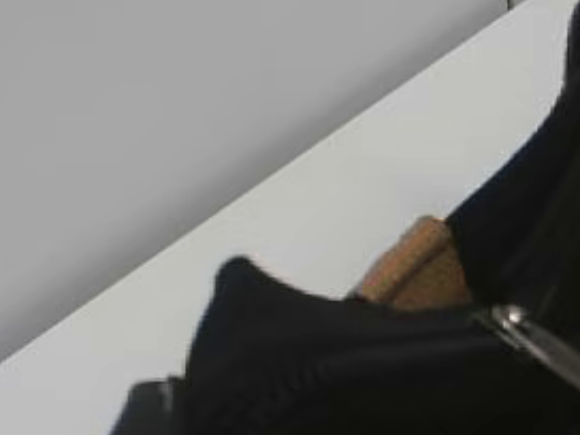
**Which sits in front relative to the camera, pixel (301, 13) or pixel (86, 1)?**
Pixel (86, 1).

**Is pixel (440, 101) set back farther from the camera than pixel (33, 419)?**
Yes.

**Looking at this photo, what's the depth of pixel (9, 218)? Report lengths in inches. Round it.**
~17 in.

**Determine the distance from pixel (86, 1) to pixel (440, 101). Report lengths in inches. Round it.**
~8 in.

